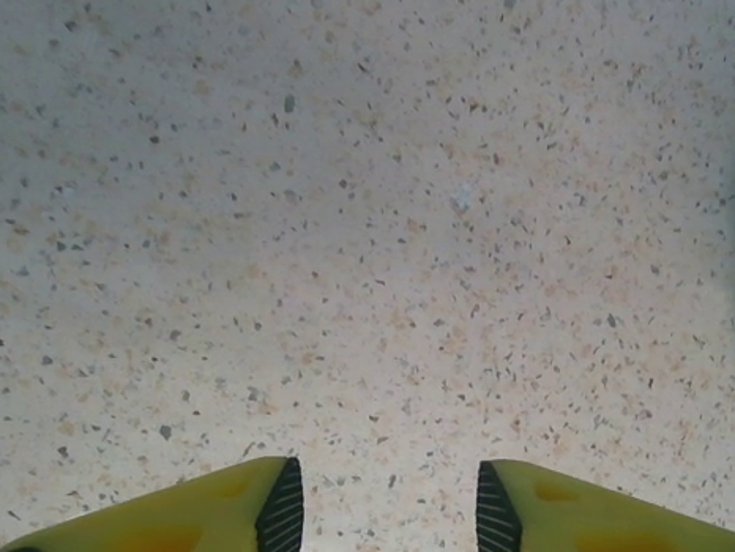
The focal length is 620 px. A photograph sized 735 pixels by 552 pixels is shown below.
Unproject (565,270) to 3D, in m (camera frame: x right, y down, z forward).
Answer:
(0.070, -0.002, 0.216)

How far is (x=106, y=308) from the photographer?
0.178m

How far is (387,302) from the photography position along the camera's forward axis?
0.655ft

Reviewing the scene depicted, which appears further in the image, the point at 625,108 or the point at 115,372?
the point at 625,108

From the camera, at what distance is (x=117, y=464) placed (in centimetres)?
18.0

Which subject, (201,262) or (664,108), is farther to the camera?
(664,108)

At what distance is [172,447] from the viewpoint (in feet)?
0.604

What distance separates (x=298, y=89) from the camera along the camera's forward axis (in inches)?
7.48

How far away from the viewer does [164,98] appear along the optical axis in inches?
7.09

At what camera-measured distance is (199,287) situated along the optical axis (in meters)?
0.185

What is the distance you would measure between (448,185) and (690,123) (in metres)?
0.102

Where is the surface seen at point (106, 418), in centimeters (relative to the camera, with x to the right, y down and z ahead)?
(-7.5, 4.1, 17.9)

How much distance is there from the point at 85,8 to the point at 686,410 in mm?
246

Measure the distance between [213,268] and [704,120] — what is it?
0.189 metres

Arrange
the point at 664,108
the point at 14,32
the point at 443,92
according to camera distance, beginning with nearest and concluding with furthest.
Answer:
the point at 14,32
the point at 443,92
the point at 664,108

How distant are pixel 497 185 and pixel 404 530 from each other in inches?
4.70

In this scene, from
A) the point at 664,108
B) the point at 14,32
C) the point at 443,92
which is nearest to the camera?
the point at 14,32

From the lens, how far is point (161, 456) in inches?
7.22

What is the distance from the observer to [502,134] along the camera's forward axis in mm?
208

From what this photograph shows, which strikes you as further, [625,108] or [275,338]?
[625,108]

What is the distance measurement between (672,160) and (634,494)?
0.126 metres

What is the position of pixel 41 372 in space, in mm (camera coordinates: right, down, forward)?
(-92, 27, 174)

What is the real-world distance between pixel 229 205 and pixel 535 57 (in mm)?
117
